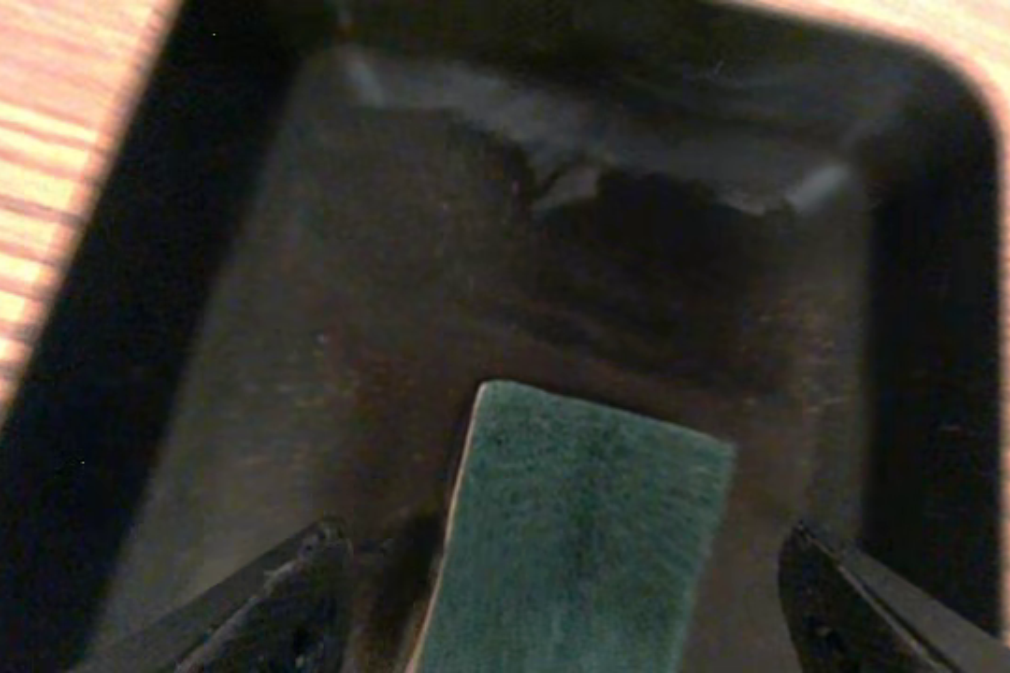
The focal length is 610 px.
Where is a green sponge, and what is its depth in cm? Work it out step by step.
Location: (582, 533)
Edge pixels: (447, 523), (696, 582)
Size in pixels = √((696 - 447)² + (582 - 523)²) = 256 px
Physical size ≈ 6.2 cm
Depth = focal length × physical size / size in pixels = 610 × 6.2 / 256 = 14.8 cm
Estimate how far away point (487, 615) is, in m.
0.140
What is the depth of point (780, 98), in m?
0.166
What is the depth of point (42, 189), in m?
0.156
